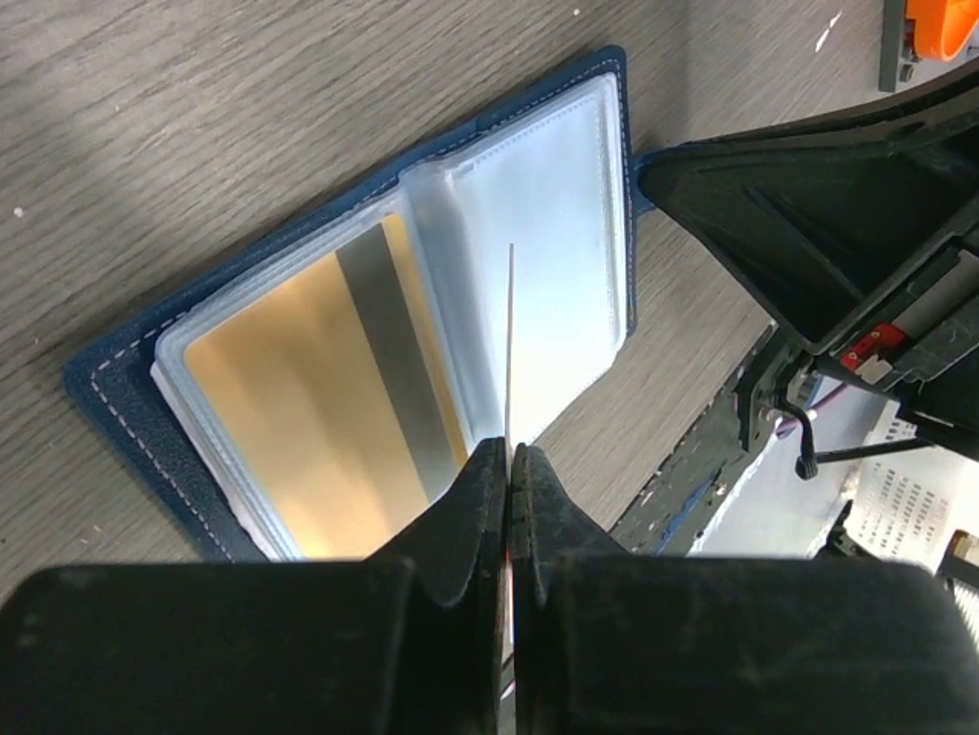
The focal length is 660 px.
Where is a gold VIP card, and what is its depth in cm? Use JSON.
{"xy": [315, 368], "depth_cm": 14.6}
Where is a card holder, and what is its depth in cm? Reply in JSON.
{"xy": [271, 440], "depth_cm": 14.3}
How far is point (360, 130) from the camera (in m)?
0.139
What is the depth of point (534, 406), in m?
0.209
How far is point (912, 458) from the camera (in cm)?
69.7
